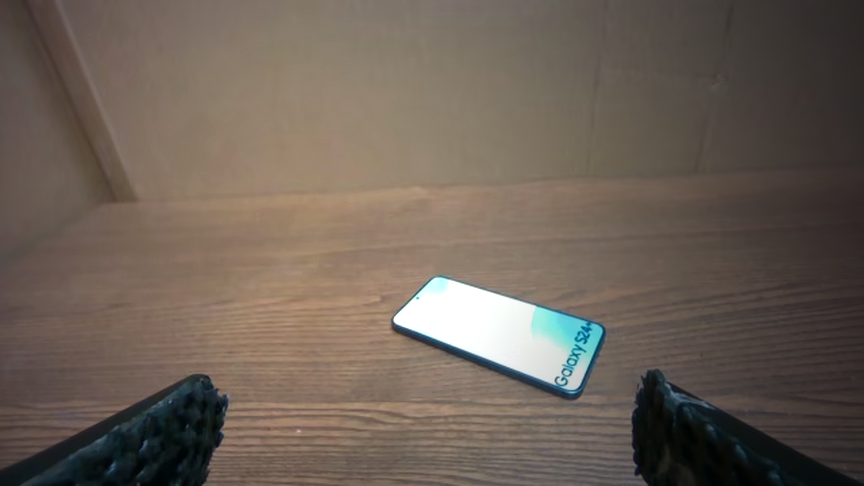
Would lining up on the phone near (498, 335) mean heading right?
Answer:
yes
